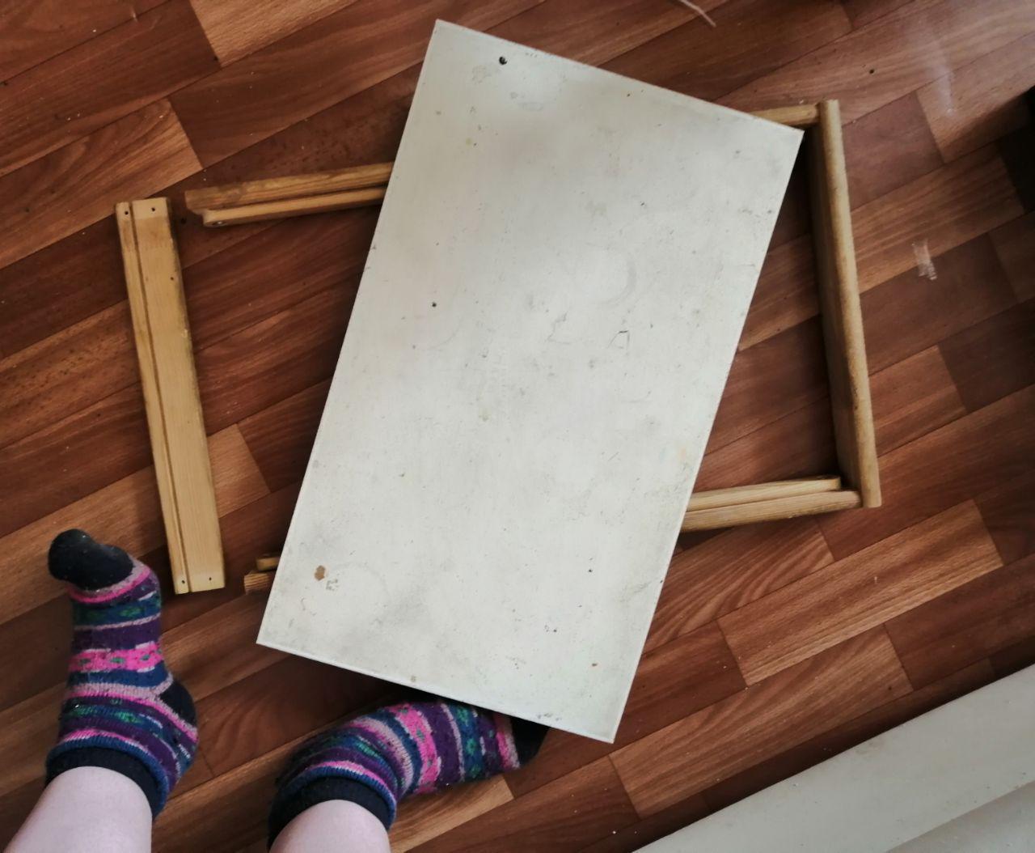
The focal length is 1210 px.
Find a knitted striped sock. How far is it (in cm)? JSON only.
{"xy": [119, 674], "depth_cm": 110.8}
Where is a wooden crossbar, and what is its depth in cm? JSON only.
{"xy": [171, 394], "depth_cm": 112.8}
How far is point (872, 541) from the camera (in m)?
1.179
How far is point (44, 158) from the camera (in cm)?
114.3
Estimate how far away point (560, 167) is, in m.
1.107
